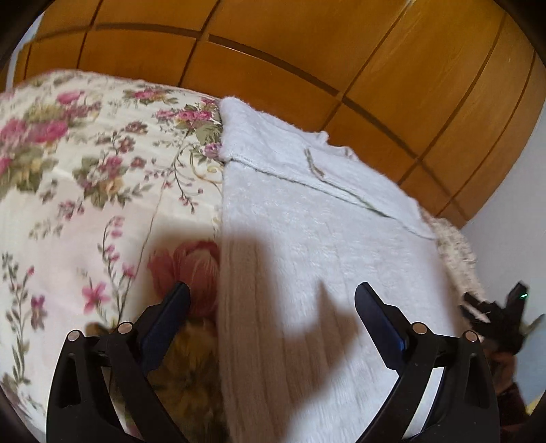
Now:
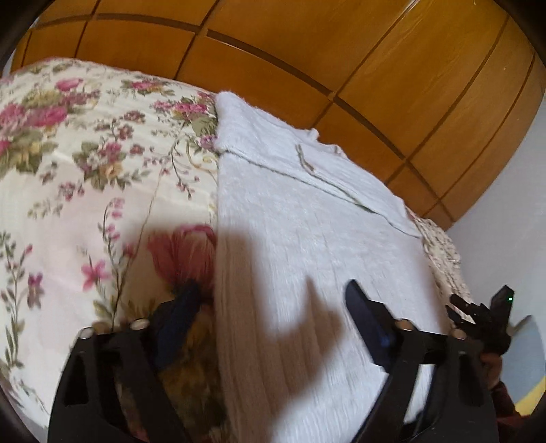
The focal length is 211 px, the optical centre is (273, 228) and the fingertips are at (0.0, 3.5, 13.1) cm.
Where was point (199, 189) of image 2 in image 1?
[203, 202]
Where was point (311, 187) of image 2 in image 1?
[321, 194]
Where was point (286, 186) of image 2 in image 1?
[295, 194]
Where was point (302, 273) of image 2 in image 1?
[312, 288]
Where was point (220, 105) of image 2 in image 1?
[225, 110]
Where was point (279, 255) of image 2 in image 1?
[287, 270]
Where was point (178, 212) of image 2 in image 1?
[180, 228]
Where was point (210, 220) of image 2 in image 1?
[214, 235]
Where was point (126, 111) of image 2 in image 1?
[127, 122]
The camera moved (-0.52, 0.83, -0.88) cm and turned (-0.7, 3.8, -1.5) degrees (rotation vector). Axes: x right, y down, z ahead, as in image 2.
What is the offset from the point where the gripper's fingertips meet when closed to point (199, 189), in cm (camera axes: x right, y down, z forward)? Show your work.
Same point in image 1: (203, 202)
Lens distortion: small
With the camera's turn undone = (203, 202) rotated by (0.7, -3.8, 1.5) degrees = (188, 197)
Parallax in x = 188 − 199 = -11 px
Pixels from centre = 188 − 273 = -85 px
Depth = (focal length × move right − pixels from centre × move ahead) / parallax = (211 × (-0.52) − (-85) × (-0.88)) / (-11) = (-109.72 − 74.8) / (-11) = -184.52 / (-11) = 16.8 cm
Right of the camera ≈ -6.2 cm
Down from the camera ≈ -3.3 cm
From the fingertips = (right, down, depth) − fingertips = (-6.2, -3.3, 16.8) − (0.0, 3.5, 13.1) = (-6.2, -6.8, 3.7) cm
Would the fingertips close on that exact spot? no
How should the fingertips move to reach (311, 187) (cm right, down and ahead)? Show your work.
Same point in image 1: (321, 194)
Lens distortion: small
With the camera's turn undone = (321, 194) rotated by (0.7, -3.8, 1.5) degrees = (307, 193)
Parallax in y = 193 − 187 = 6 px, too small to triangulate
Depth ≈ 26.4 cm
Right of the camera ≈ 4.9 cm
Down from the camera ≈ -5.2 cm
From the fingertips = (right, down, depth) − fingertips = (4.9, -5.2, 26.4) − (0.0, 3.5, 13.1) = (4.9, -8.7, 13.3) cm
Would the fingertips close on that exact spot? no
